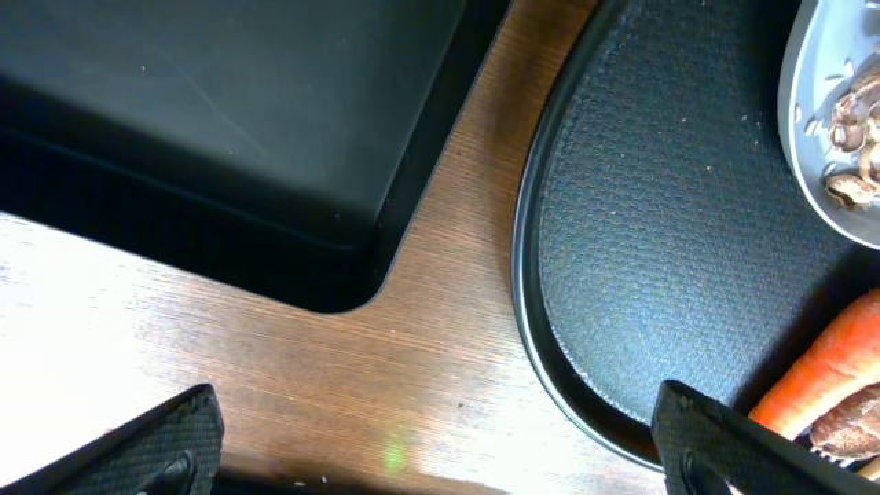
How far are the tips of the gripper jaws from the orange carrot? The Euclidean distance from the gripper fingertips to the orange carrot is 0.252 m.
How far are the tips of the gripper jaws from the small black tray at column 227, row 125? The Euclidean distance from the gripper fingertips to the small black tray at column 227, row 125 is 0.154 m.
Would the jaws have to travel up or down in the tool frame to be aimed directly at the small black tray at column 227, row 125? To aim directly at the small black tray at column 227, row 125, the end effector must shift, in its own frame, up.
